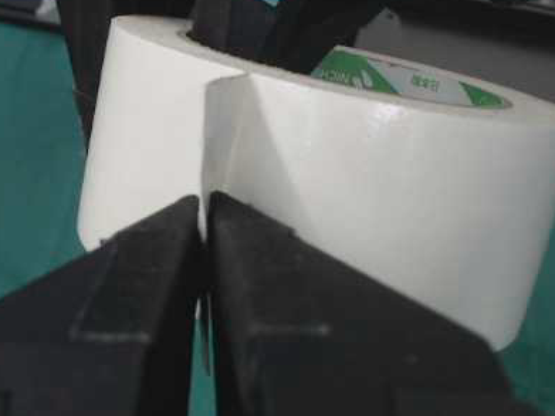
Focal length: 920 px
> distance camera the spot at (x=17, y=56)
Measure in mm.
594 mm
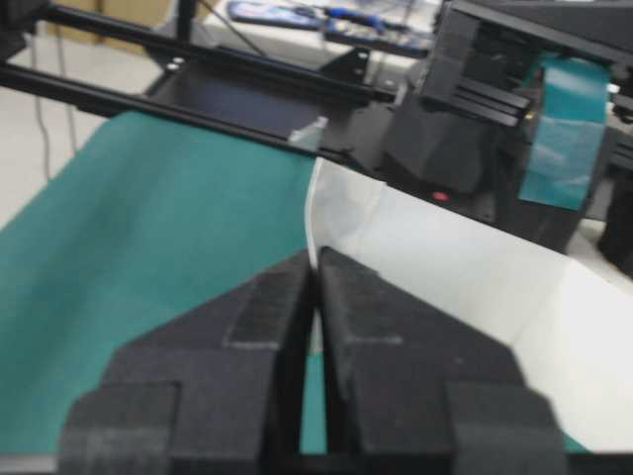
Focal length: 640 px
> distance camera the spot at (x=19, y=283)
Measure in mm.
440 mm
